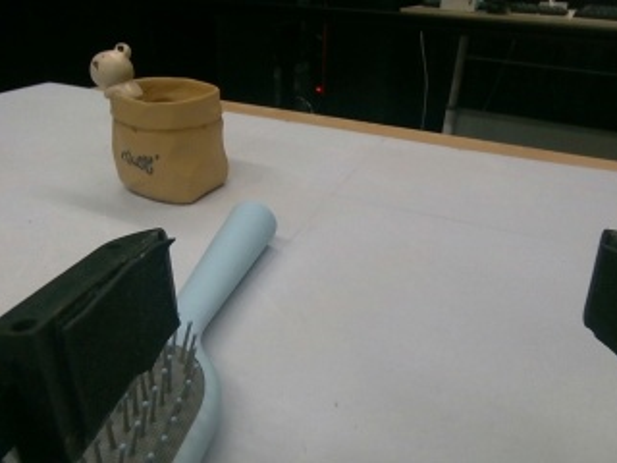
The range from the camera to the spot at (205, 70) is 1.429 m.
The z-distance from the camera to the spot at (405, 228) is 0.284 m.
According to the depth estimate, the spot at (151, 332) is 0.084 m from the camera.
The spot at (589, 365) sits 0.180 m from the camera.
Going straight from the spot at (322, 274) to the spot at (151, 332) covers 0.164 m.
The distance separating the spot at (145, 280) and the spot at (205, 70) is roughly 1.488 m.
